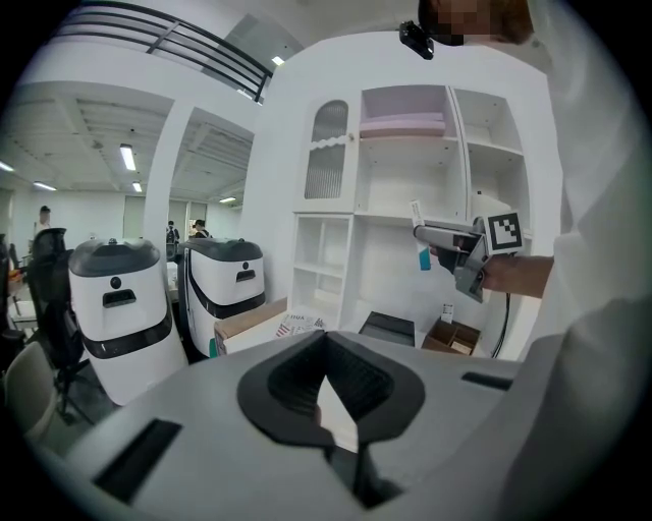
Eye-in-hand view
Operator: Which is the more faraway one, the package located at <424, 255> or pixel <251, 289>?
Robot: Pixel <251, 289>.
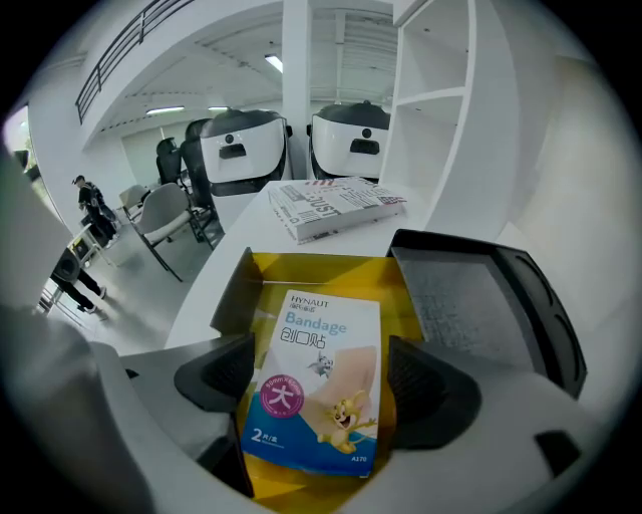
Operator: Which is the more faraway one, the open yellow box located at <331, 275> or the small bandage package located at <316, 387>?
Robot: The open yellow box.
